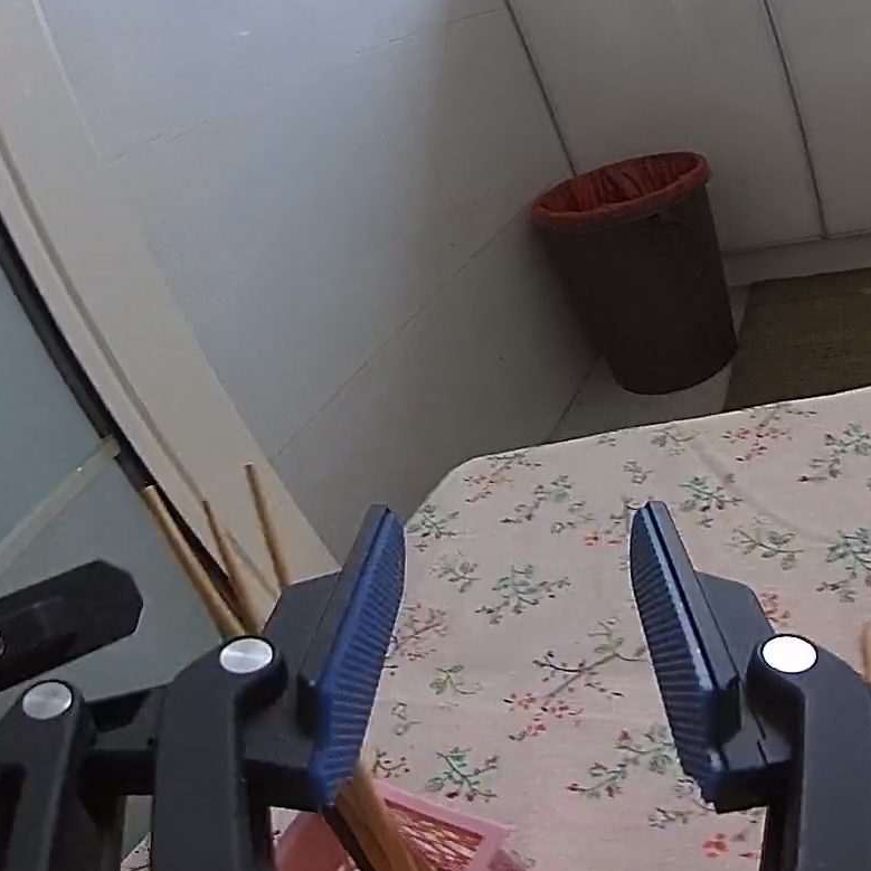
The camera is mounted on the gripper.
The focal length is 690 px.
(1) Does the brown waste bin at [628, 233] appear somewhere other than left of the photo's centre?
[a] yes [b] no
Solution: a
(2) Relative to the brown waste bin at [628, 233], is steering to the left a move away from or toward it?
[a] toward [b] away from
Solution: b
